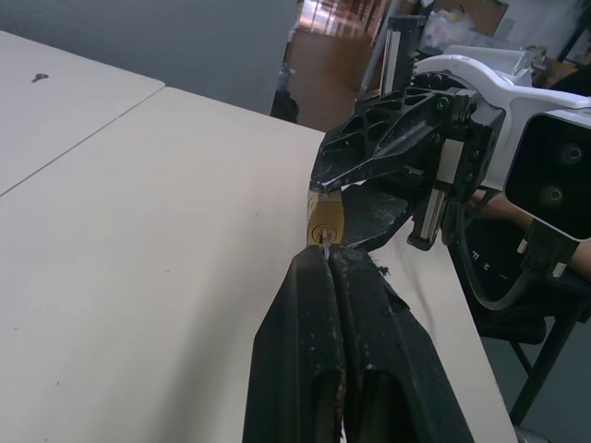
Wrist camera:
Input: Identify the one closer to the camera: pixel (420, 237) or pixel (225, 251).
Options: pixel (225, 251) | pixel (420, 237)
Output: pixel (420, 237)
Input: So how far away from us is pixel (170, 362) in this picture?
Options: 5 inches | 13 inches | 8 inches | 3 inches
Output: 8 inches
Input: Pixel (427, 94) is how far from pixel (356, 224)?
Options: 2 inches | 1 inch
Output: 2 inches
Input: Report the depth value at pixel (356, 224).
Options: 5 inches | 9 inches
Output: 5 inches
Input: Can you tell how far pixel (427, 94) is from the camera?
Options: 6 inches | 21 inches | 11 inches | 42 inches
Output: 6 inches
